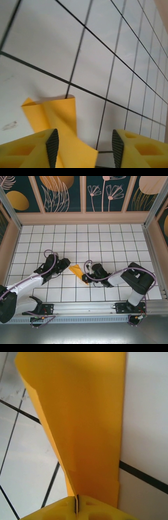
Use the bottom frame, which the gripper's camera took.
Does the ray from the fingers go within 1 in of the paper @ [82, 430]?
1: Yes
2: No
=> 2
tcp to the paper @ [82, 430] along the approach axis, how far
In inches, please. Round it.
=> 1 in
